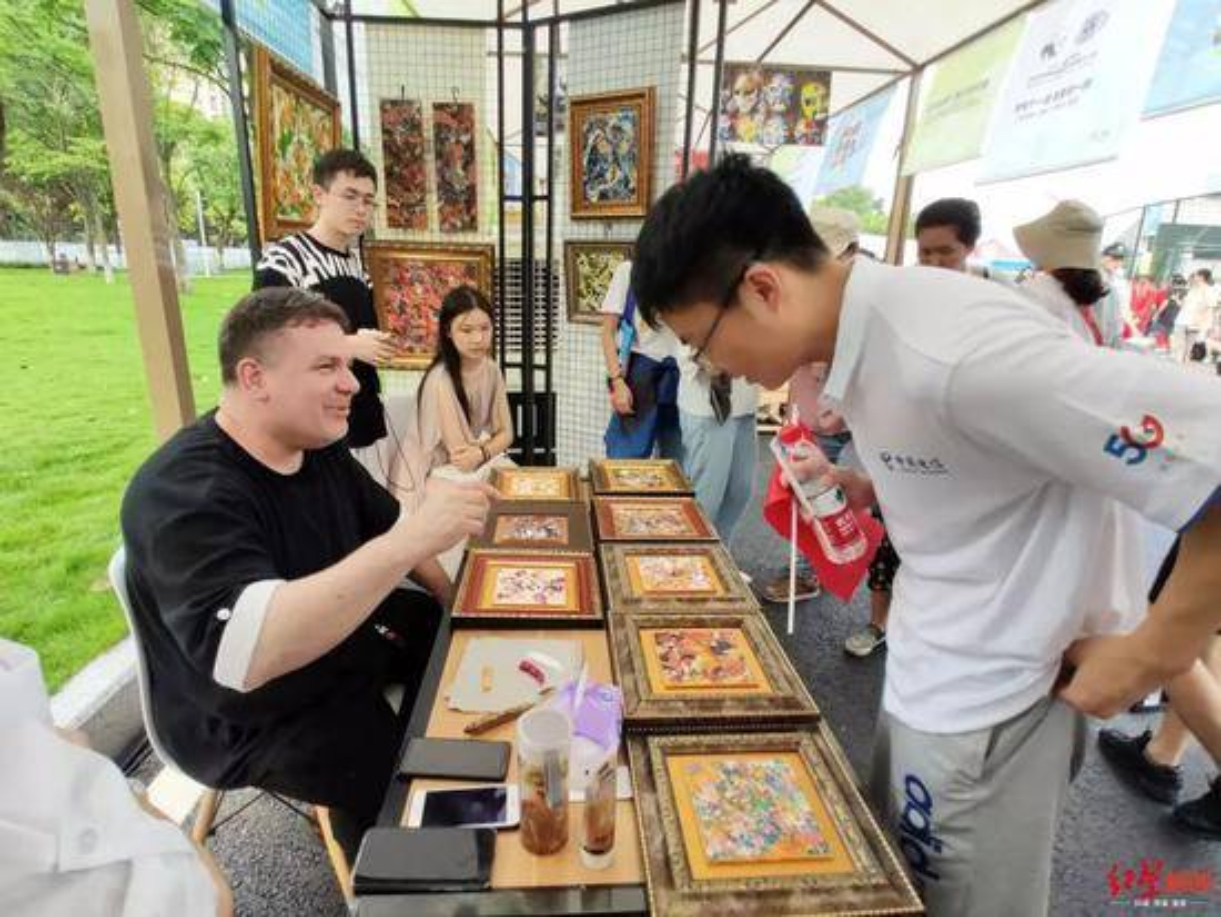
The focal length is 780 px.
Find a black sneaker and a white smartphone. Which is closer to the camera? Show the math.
Black sneaker: at (1139, 764), depth: about 201.3 cm
White smartphone: at (465, 807), depth: about 101.0 cm
Compare the depths: 101.0 < 201.3
Closer to the camera: white smartphone
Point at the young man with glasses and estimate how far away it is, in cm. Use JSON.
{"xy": [340, 276], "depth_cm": 222.5}
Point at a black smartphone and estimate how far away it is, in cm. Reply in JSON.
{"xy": [425, 860], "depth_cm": 92.2}
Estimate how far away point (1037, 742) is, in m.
0.952
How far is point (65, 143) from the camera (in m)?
2.010
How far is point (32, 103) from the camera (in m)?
1.979
